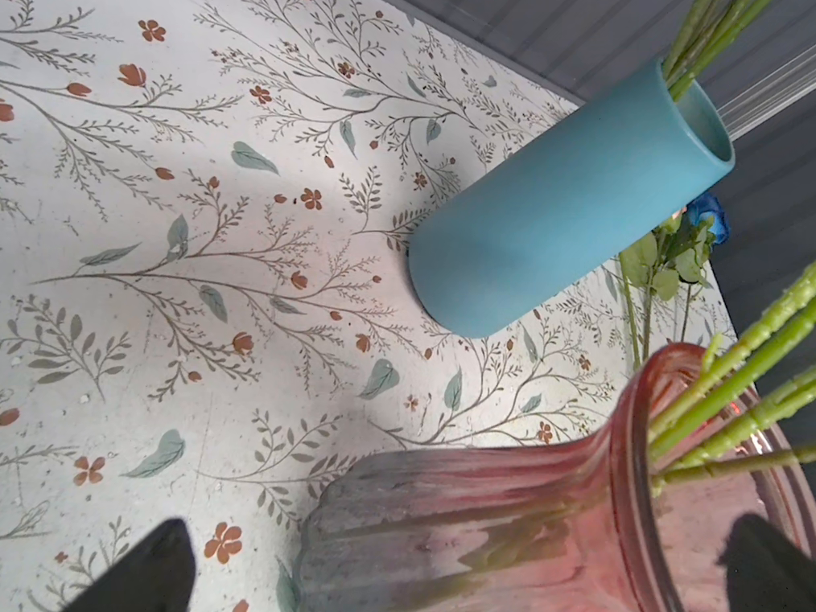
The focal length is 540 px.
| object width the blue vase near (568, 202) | 82 millimetres |
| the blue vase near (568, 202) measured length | 221 millimetres |
